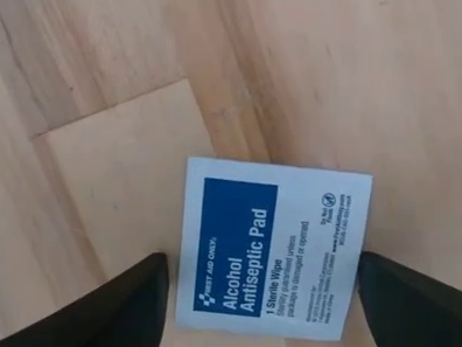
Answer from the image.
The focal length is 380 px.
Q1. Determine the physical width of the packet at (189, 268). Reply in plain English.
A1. 0.049 metres wide.

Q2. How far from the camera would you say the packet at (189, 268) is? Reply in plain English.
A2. Somewhere near 0.105 metres.

